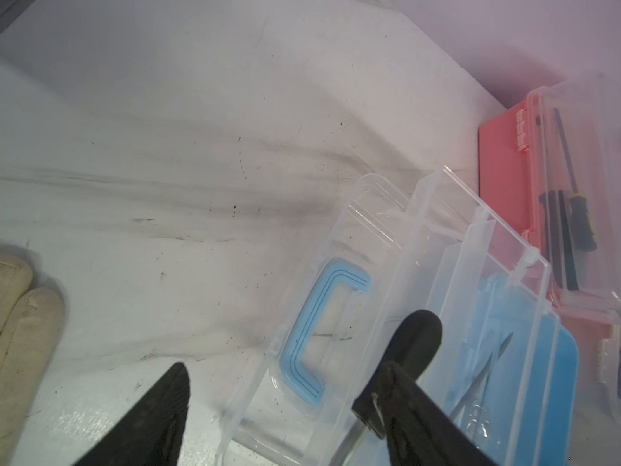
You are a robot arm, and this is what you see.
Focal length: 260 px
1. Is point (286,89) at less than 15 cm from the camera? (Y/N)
N.
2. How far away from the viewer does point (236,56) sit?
I'd say 28.0 cm.
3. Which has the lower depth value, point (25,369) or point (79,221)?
Point (25,369) is closest.
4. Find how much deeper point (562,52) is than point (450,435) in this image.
Just about 33.0 cm.
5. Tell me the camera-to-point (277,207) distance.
Roughly 27.5 cm.
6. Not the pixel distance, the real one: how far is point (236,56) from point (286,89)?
approx 6.3 cm
